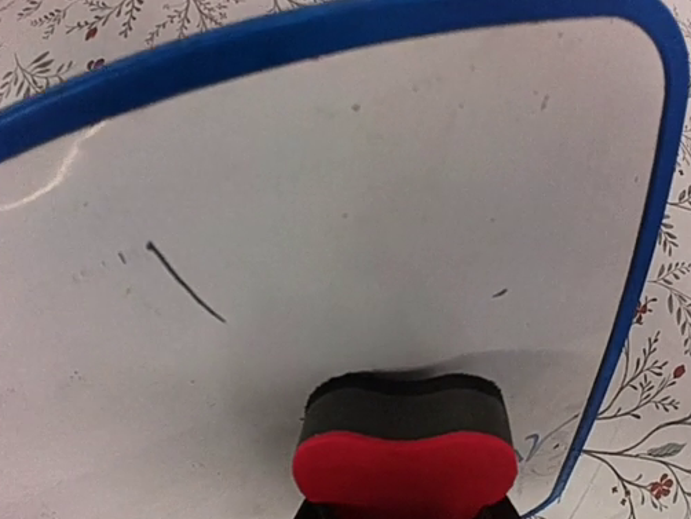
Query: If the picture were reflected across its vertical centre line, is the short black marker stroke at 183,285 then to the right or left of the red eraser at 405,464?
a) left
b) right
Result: b)
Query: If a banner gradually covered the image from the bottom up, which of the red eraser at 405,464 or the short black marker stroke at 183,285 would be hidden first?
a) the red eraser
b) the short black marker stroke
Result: a)
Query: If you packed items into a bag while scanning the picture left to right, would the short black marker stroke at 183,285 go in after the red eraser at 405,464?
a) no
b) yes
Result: a)
